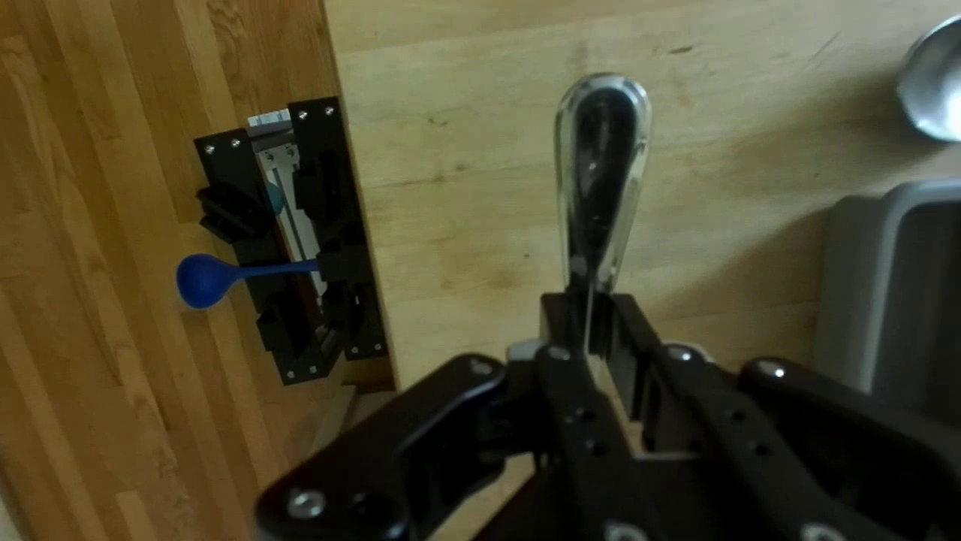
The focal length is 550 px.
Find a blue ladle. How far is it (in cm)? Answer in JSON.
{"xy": [204, 281], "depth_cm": 82.9}
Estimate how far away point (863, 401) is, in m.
0.11
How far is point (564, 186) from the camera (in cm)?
15.1
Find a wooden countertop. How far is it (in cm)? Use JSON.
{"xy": [465, 166], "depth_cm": 20.6}
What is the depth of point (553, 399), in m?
0.10
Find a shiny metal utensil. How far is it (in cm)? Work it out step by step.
Pixel: (603, 166)
Edges: (559, 197), (636, 205)
Span in the image = sqrt((636 - 559)^2 + (205 - 197)^2) = 77 px
Real span: about 2.1 cm
Depth = focal length * real span / span in the image = 550 * 2.1 / 77 = 15.0 cm
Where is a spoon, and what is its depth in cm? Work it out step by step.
Pixel: (935, 82)
Edges: (928, 31), (928, 136)
Span in the image = 136 - 31 = 105 px
Real span: about 3.3 cm
Depth = focal length * real span / span in the image = 550 * 3.3 / 105 = 17.3 cm
